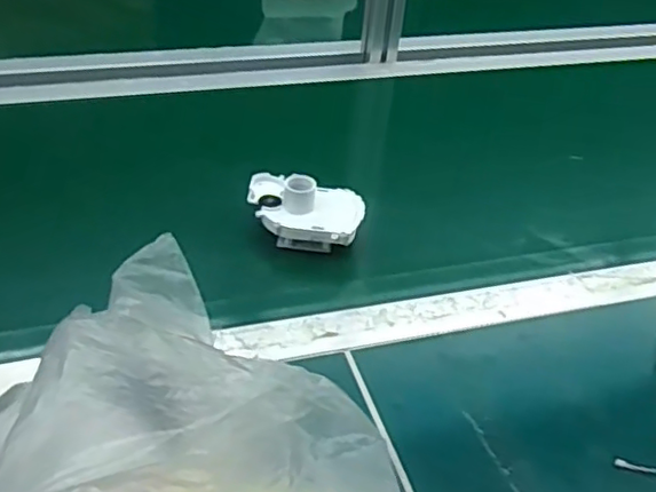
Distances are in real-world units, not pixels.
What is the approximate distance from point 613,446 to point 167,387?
318 millimetres

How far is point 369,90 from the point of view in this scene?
3.198ft

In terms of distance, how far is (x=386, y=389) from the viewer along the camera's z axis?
0.496 m

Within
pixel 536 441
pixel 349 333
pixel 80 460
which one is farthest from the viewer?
pixel 349 333

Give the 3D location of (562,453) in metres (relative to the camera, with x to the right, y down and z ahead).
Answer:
(0.150, 0.133, 0.466)

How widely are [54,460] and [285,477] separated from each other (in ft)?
0.305

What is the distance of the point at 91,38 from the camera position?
50.52 inches

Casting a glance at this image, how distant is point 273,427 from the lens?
30.7 centimetres

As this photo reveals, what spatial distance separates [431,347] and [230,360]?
25.5cm

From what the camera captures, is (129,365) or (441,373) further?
(441,373)

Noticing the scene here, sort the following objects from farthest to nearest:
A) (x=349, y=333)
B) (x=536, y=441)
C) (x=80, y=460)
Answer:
1. (x=349, y=333)
2. (x=536, y=441)
3. (x=80, y=460)

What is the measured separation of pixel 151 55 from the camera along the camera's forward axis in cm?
94.1

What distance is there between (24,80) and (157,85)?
17.4cm

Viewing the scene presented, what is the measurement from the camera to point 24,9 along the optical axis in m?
1.177

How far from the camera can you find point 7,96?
807 mm

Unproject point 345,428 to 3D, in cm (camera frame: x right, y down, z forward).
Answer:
(0.7, 8.2, 32.1)

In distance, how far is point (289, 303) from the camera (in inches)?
25.63

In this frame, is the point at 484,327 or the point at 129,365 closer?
the point at 129,365

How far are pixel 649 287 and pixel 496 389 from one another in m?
0.189

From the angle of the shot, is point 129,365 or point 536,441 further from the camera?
point 536,441

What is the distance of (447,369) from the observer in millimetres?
519

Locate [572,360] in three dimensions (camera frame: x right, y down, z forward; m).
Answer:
(0.182, 0.085, 0.538)

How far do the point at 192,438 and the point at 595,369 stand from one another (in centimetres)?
35.3
